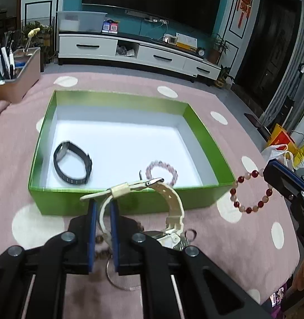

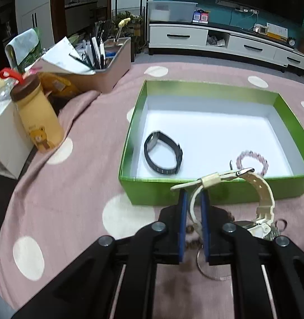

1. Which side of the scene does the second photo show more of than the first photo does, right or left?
Left
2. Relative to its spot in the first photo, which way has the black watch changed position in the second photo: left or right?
Right
